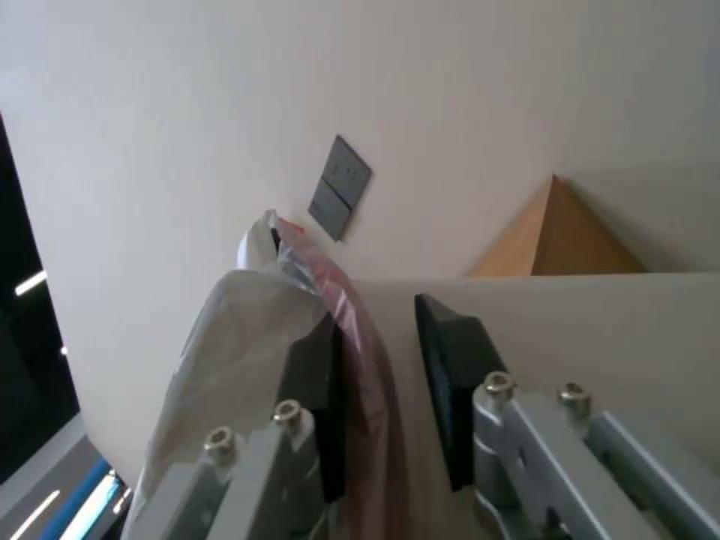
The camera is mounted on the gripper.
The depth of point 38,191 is 159.9 cm.
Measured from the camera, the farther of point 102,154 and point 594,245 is point 102,154.
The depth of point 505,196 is 59.8 cm.
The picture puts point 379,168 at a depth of 70.4 cm.
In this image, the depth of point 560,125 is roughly 51.5 cm.
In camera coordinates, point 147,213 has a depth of 123.8 cm.
